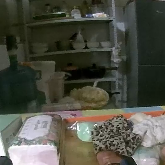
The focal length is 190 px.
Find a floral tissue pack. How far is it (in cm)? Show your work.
Location: (36, 145)
Edge pixels: (13, 140), (59, 143)
Size in pixels = √((59 − 13)² + (143 − 140)²) = 46 px
True size ≈ 8.1 cm
Distance from the camera = focal length × true size / size in pixels = 190 × 8.1 / 46 = 33.5 cm
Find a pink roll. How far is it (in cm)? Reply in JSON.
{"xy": [107, 163], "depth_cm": 28.8}
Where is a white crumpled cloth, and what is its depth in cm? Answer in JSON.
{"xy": [156, 131], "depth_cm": 30.1}
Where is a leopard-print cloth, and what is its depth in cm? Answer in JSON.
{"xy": [113, 137], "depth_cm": 31.2}
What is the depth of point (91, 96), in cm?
140.2
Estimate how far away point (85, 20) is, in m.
1.903
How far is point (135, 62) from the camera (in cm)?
194.4
